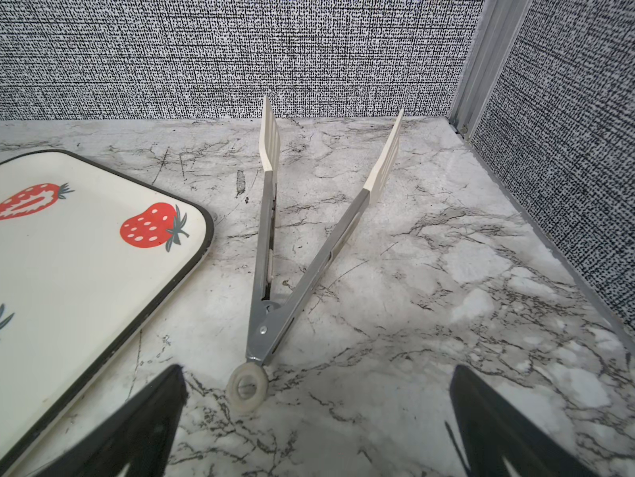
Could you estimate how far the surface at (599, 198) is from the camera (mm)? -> 260 mm.
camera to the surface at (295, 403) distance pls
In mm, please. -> 161 mm.
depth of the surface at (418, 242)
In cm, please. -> 24 cm.
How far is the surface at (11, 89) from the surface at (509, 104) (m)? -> 0.72 m.
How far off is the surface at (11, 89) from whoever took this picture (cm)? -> 39 cm.
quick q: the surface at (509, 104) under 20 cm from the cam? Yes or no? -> No.
